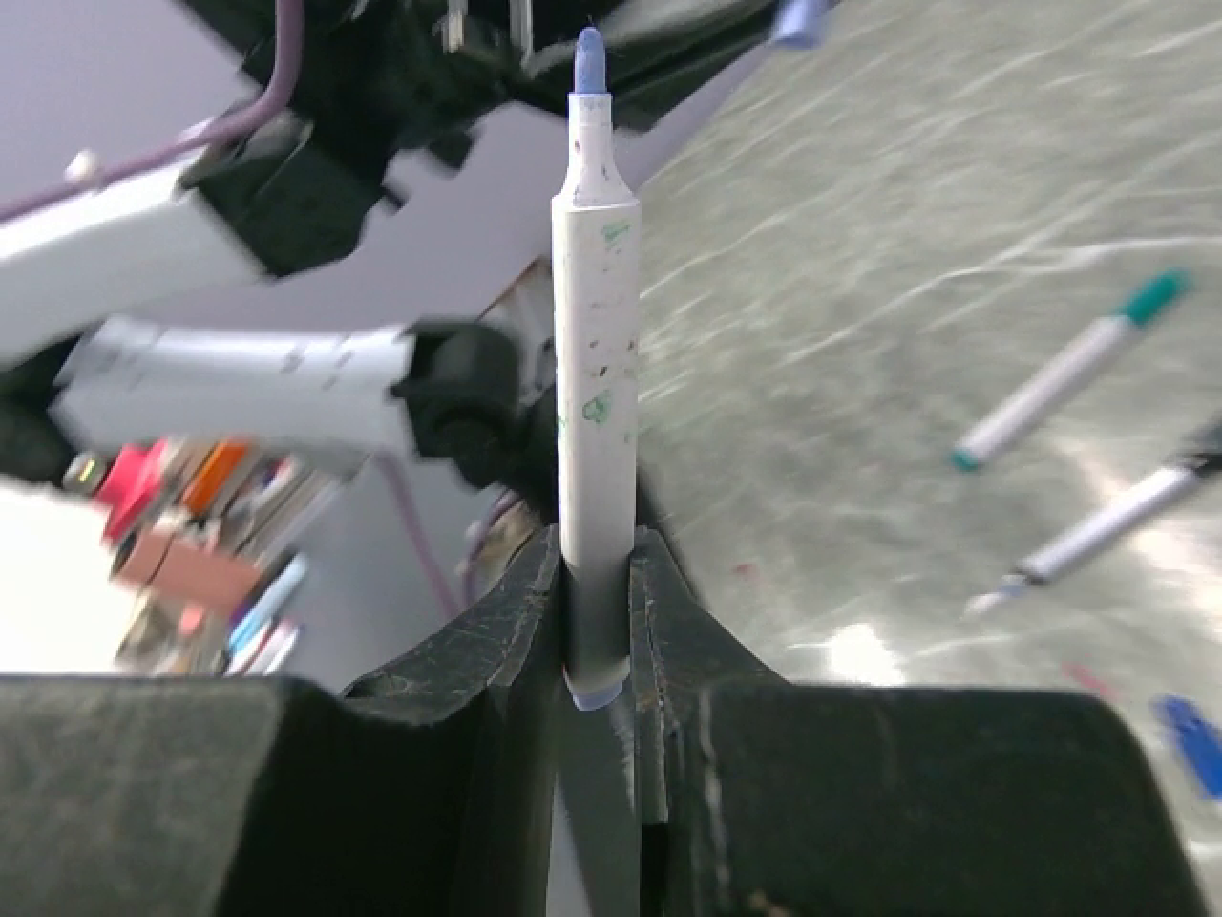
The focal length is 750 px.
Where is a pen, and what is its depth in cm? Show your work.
Location: (1110, 335)
Opposite edges: (959, 469), (1181, 271)
Span in the image = sqrt((1181 - 959)^2 + (469 - 271)^2) = 297 px
True span: about 12.6 cm
Distance from the camera = focal length * true span / span in the image = 750 * 12.6 / 297 = 31.8 cm
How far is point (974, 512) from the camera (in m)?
0.34
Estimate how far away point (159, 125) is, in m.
0.58
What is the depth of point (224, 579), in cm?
79.6
